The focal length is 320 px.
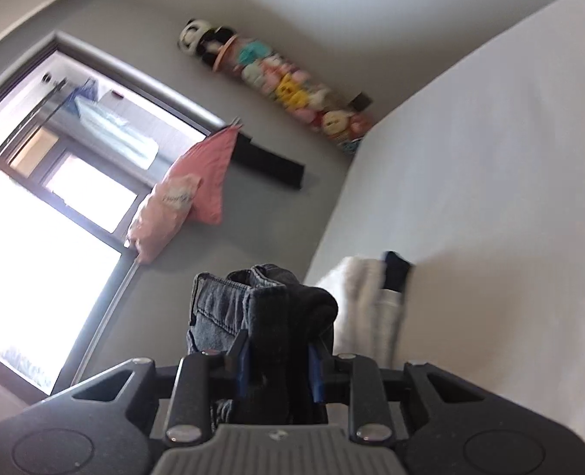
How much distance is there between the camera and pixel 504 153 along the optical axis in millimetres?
408

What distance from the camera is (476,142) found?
48.4cm

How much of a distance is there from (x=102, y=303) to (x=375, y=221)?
3.857 feet

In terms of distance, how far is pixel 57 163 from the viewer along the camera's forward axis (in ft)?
7.405

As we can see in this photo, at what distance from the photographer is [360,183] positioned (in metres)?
0.838

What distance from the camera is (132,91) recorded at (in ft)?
5.199

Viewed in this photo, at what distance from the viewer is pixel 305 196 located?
1768 mm

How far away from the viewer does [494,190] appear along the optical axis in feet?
1.296

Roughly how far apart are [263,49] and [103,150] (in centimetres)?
170.5

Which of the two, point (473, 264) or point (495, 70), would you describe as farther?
point (495, 70)

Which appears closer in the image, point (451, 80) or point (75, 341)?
point (451, 80)

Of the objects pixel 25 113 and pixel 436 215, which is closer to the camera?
pixel 436 215

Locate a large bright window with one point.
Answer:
(27, 215)

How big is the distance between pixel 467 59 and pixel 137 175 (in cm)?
258.3

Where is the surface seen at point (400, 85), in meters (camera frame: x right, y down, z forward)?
(0.596, -0.852, 1.580)

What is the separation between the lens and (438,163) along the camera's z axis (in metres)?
0.558

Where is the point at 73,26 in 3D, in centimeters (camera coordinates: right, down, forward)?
(-130.9, -133.4, 130.6)

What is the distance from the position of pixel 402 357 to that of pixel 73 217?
147.6 centimetres
